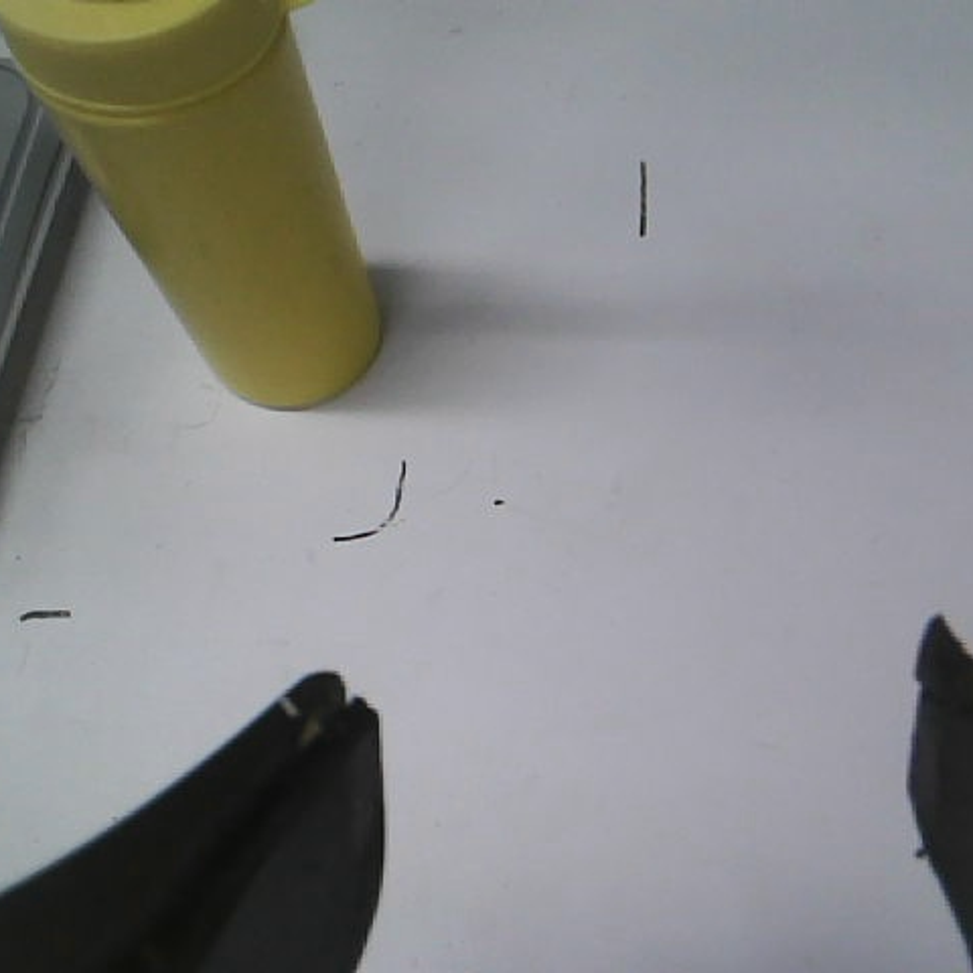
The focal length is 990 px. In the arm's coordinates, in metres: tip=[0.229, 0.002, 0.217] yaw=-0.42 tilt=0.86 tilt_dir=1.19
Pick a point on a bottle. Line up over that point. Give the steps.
Bottle: pixel (177, 100)
Where the gripper would land: (671, 900)
Offset right in the picture ≈ -0.104 m
Offset up in the picture ≈ 0.159 m
Picture right, in the arm's axes = (cos(yaw), sin(yaw)) = (cos(-0.42), sin(-0.42)) = (0.913, -0.408)
Picture up, in the arm's axes = (-sin(yaw), cos(yaw)) = (0.408, 0.913)
Move = offset right · picture right + offset up · picture up = -0.104 · (0.913, -0.408) + 0.159 · (0.408, 0.913) = (-0.030, 0.188) m
Target = tip + move = (0.229, 0.002) + (-0.030, 0.188) = (0.199, 0.190) m
Length of the move = √((-0.030)² + 0.188²) = 0.190 m
Lined up before moving (within 0.02 m)? 0.190 ≥ 0.02, so no
